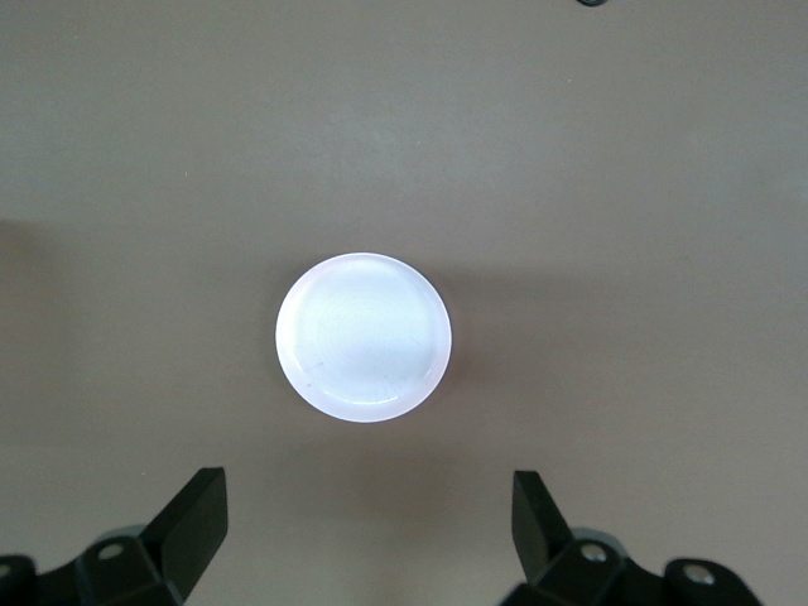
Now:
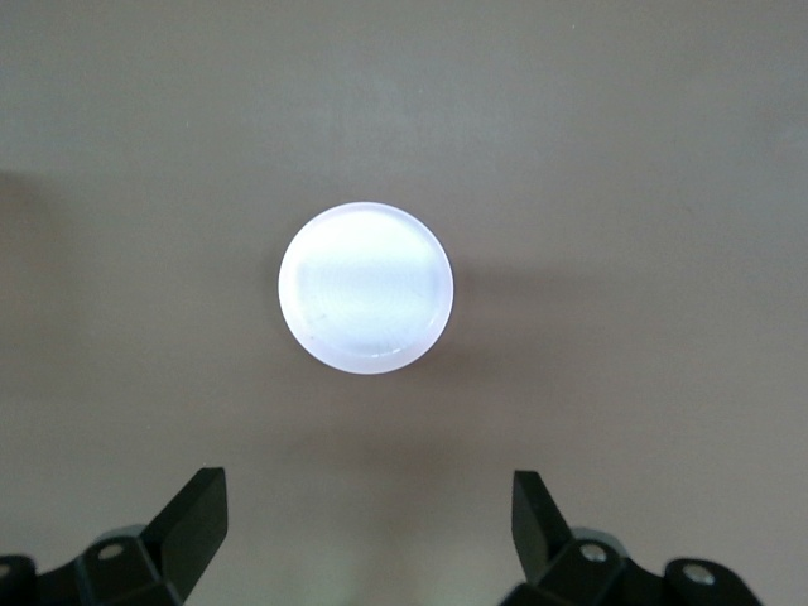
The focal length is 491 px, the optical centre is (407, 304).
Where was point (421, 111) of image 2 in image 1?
[418, 162]
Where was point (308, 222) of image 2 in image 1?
[306, 272]
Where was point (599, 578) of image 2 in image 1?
on the gripper
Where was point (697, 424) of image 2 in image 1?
[698, 472]
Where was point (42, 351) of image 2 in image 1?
[36, 397]
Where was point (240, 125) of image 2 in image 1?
[238, 175]
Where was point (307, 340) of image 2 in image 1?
[304, 387]
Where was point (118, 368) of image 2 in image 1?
[112, 414]
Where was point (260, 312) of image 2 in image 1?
[257, 359]
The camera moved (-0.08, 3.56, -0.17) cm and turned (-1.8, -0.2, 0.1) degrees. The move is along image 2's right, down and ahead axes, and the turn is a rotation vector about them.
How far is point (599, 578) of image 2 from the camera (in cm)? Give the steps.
Same point in image 1: it moves with the camera, so can't triangulate
Depth by eye ≈ 9.7 cm
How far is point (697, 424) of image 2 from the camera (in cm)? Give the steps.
Same point in image 1: (698, 472)
Lens distortion: small
Without the rotation = (698, 472) rotated by (1.8, 0.2, -0.1) degrees = (698, 455)
Shift in y = 455 - 424 = 31 px
Pixels from centre = 455 - 304 = 151 px
Depth = (focal length · move down - pixels from centre · move ahead) / shift = (491 · 3.56 - 151 · (-0.17)) / 31 = (1747.96 - (-25.67)) / 31 = 1773.63 / 31 = 57.2 cm
